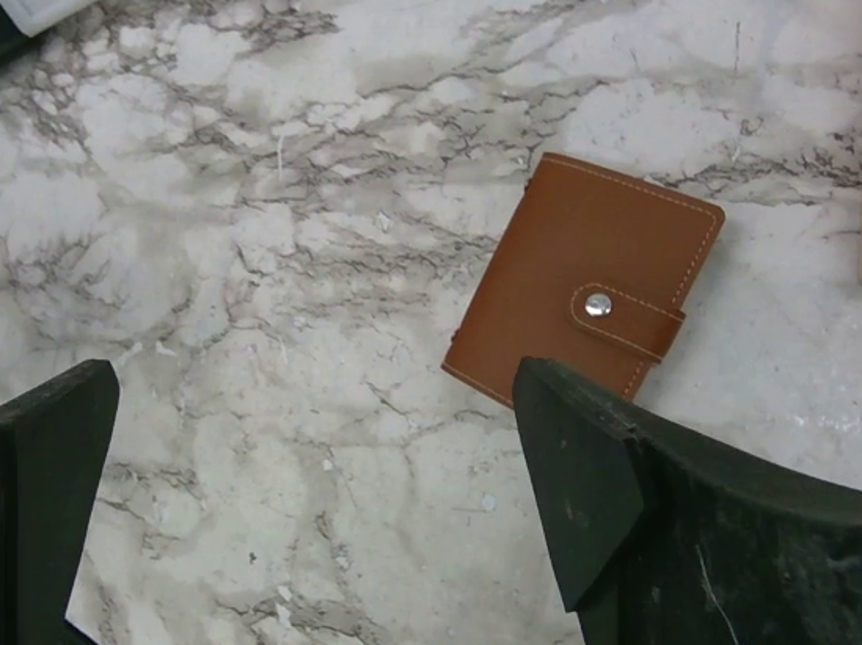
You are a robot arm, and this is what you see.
distance from fingertips to the holder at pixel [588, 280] (centimeters)? Answer: 15.8 centimeters
